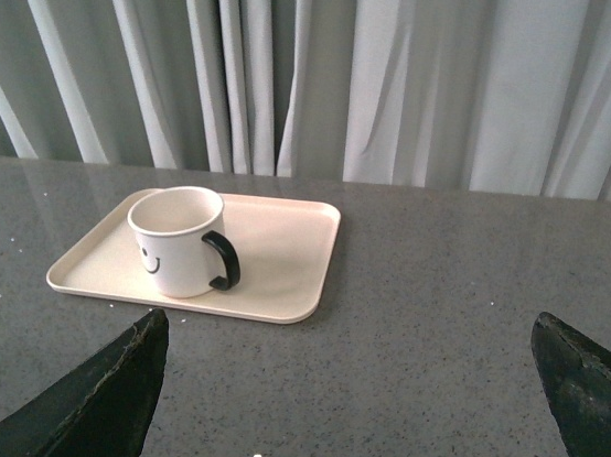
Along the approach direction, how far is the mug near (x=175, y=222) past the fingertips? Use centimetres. About 35.3 centimetres.
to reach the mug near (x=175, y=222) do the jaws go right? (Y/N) N.
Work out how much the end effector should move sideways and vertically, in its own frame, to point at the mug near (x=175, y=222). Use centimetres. 16.6 centimetres to the left, 17.5 centimetres down.
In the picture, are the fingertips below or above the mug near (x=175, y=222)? Below.
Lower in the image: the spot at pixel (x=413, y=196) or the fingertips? The fingertips.
